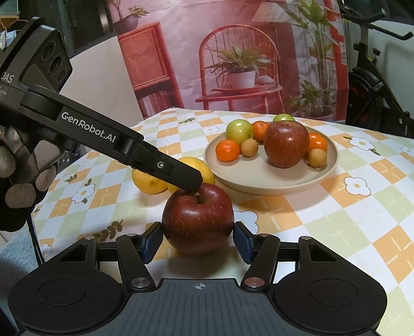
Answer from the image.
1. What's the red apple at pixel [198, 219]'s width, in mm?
52 millimeters
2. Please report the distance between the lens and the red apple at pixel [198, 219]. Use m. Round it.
0.12 meters
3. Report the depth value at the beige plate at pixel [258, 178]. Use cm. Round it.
24 centimeters
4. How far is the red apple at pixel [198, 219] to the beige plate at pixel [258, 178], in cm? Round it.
15 centimeters
